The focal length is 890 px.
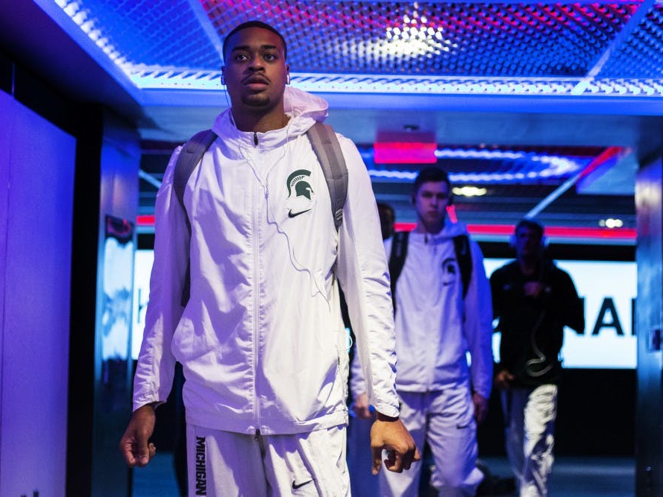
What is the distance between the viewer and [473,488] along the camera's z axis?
14.0 feet

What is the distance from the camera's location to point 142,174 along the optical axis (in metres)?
8.10

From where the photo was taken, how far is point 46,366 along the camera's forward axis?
457 centimetres

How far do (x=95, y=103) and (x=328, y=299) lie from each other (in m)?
3.33

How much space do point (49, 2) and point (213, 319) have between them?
6.44 ft

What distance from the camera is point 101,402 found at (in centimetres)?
506

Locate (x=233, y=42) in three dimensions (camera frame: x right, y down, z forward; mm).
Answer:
(-256, -535, 2316)

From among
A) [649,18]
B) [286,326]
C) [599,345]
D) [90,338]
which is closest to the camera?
[286,326]

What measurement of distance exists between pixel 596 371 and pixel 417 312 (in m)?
6.32

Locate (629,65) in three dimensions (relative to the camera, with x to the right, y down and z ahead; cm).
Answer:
(153, -94, 461)

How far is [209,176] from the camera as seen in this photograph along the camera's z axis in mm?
2173

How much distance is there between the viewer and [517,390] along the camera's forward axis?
574cm

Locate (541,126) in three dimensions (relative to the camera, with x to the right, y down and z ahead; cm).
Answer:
(128, -75, 548)

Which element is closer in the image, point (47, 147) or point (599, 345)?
point (47, 147)

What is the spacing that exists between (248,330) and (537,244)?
408 centimetres

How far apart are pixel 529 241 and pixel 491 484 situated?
2.59 meters

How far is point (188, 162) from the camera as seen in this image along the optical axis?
2221mm

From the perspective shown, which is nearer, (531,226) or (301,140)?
(301,140)

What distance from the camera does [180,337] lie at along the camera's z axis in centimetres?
211

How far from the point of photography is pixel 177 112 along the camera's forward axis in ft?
17.0

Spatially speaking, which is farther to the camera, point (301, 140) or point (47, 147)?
point (47, 147)

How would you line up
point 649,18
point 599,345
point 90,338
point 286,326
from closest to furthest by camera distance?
1. point 286,326
2. point 649,18
3. point 90,338
4. point 599,345

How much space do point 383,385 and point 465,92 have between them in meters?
3.23
